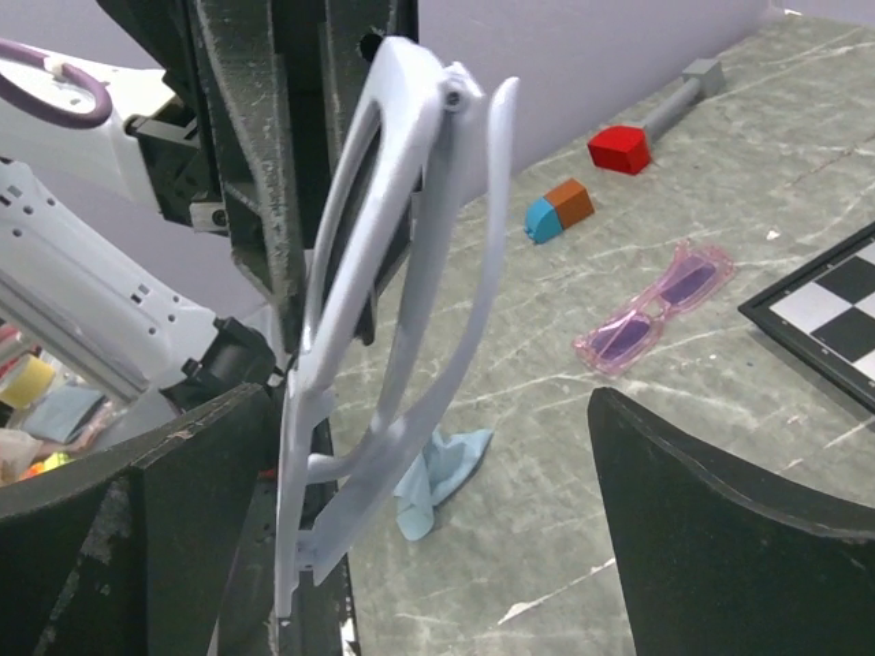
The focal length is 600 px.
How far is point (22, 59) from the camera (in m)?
0.317
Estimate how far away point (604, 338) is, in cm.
49.2
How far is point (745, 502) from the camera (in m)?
0.076
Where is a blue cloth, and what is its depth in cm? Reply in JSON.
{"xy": [447, 461], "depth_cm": 47.7}
